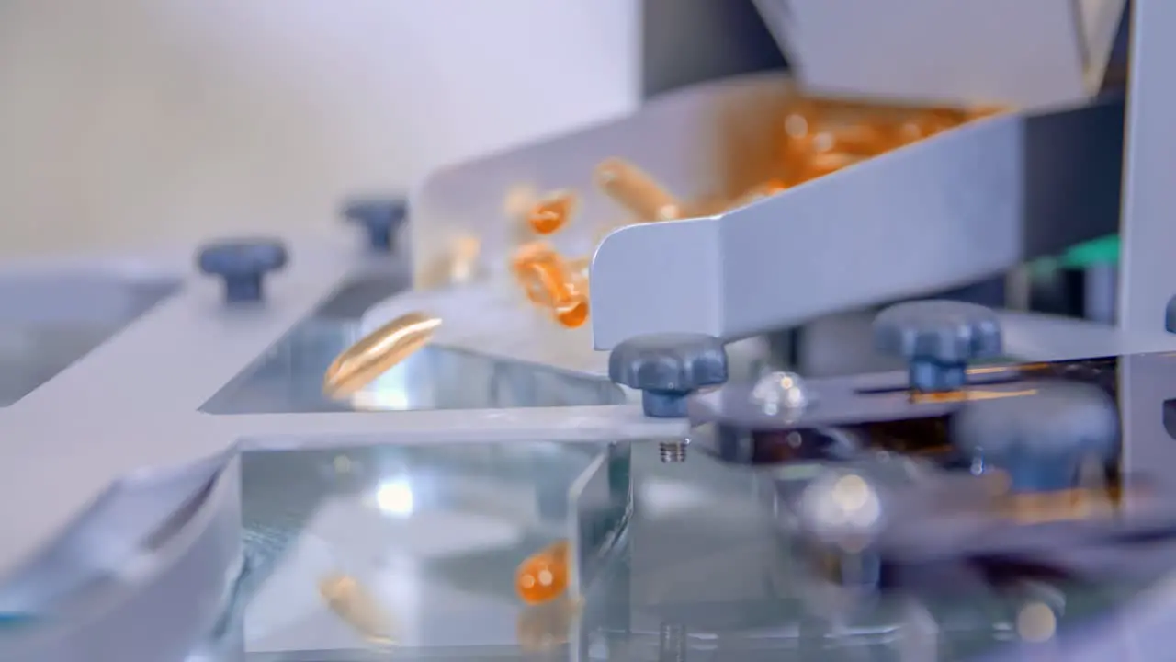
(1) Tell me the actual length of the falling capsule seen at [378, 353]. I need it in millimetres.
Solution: That's around 25 mm.
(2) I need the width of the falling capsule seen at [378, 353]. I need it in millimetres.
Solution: Somewhere near 7 mm.
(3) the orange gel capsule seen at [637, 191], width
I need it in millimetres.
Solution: Around 9 mm across.
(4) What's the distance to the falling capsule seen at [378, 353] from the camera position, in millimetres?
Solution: 400 mm from the camera.
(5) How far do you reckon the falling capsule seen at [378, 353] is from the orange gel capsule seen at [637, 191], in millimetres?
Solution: Around 85 mm, point to point.
